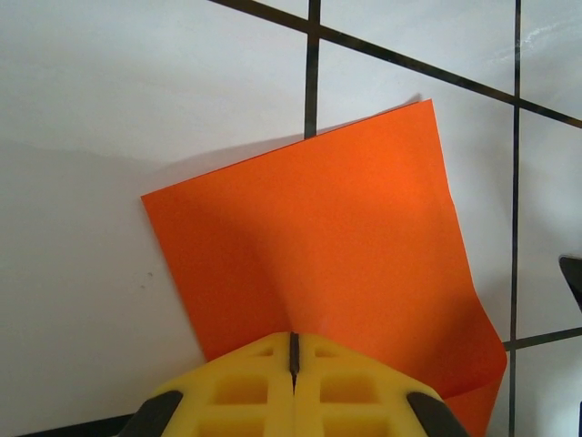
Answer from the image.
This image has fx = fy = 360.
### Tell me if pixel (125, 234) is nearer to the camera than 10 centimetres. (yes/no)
yes

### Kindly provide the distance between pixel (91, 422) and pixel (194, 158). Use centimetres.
That's roughly 6.0 centimetres.

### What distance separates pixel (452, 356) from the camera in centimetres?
That's 12.6 centimetres.

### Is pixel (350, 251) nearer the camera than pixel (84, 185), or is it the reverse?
That's pixel (84, 185).

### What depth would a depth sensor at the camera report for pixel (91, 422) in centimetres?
Somewhere near 7.4 centimetres.

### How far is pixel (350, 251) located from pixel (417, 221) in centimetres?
The distance is about 2.9 centimetres.

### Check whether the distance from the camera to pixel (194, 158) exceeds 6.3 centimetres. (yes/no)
yes

